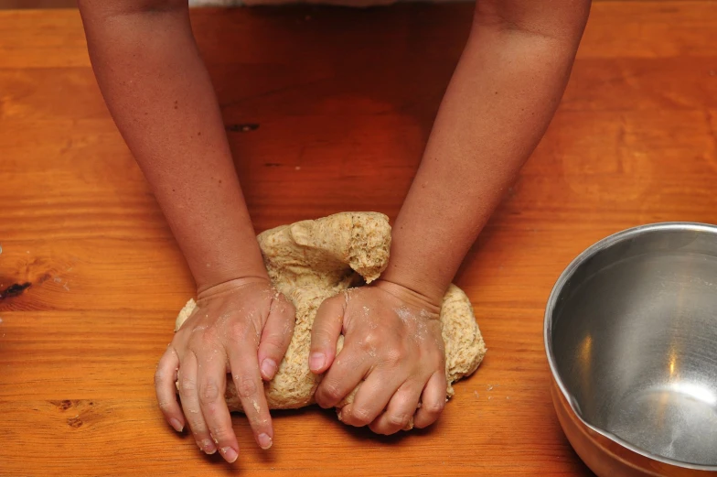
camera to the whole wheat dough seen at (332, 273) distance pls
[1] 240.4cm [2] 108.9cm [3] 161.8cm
2
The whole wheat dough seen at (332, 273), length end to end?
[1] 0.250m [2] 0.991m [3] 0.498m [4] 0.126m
1
